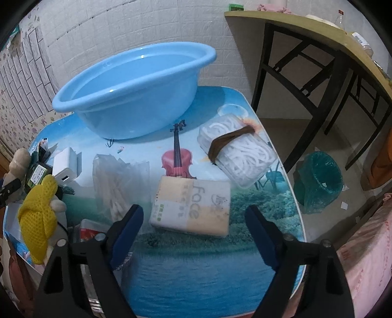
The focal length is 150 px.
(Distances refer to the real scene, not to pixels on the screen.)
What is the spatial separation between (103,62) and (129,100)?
22.2cm

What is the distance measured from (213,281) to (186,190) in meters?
0.084

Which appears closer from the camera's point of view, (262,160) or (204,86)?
(262,160)

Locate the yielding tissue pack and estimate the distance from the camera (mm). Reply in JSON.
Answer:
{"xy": [193, 206], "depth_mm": 116}

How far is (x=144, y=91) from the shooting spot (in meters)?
0.122

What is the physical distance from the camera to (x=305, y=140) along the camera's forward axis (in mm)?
379

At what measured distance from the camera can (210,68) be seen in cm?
62.6

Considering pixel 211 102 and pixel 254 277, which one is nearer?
pixel 254 277

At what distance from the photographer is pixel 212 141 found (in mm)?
143

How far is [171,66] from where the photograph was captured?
251mm

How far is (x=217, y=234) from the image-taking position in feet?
0.347

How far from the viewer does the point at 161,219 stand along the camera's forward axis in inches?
4.34

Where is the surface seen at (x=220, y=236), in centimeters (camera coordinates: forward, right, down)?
(10.6, 2.0, 5.5)

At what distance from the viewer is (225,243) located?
116 millimetres

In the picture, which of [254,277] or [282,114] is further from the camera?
[282,114]

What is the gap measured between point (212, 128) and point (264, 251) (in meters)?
0.127

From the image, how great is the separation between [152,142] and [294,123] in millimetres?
1167

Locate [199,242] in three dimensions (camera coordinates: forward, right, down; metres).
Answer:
(0.118, 0.004, 0.067)
